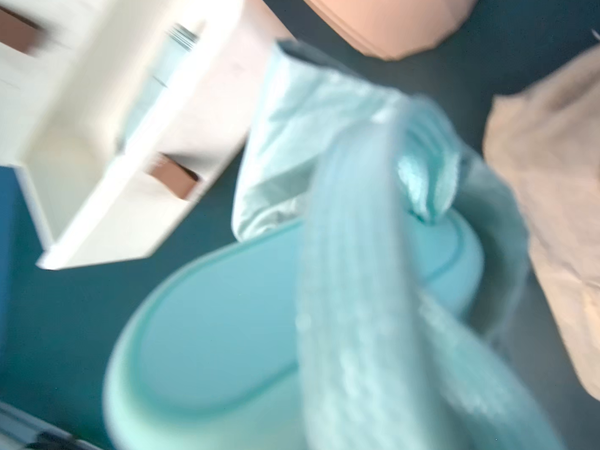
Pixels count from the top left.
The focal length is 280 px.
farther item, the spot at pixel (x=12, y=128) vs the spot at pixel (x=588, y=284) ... the spot at pixel (x=12, y=128)
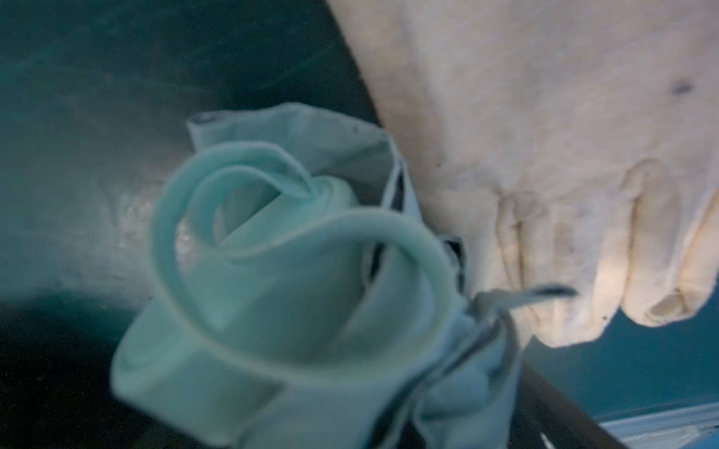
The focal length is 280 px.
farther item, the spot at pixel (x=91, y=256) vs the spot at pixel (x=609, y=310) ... the spot at pixel (x=609, y=310)
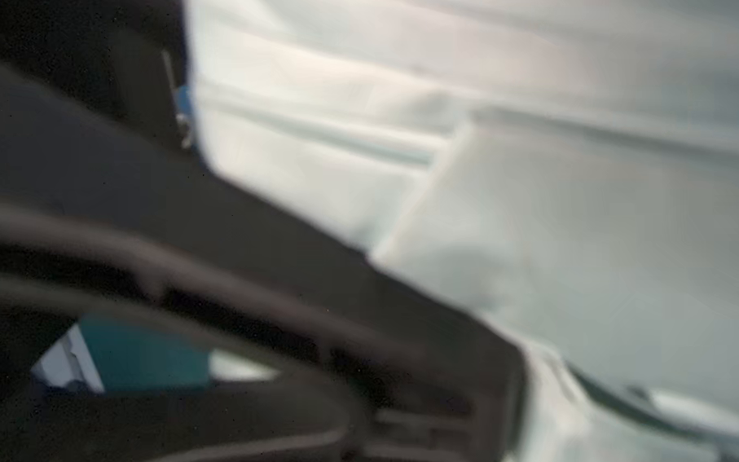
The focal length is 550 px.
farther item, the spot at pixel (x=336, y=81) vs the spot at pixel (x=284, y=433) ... the spot at pixel (x=284, y=433)
